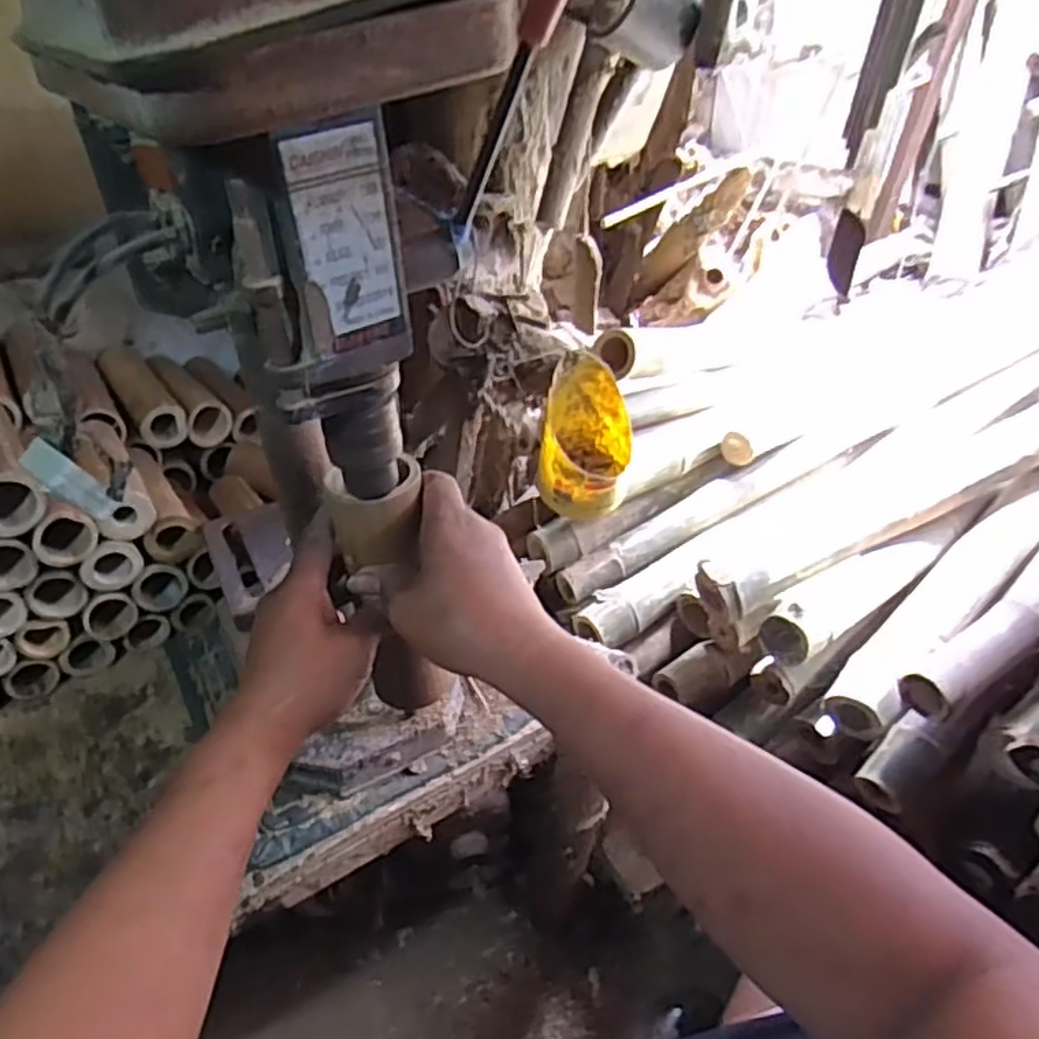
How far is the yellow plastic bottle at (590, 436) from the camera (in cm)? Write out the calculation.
Opposite edges: (593, 353), (579, 520)
Actual size ≈ 17.0 cm
Size in pixels = √((593 − 579)² + (520 − 353)²) = 168 px
Focal length ≈ 770 px
Distance = focal length × actual size / size in pixels = 770 × 17.0 / 168 = 77.9 cm
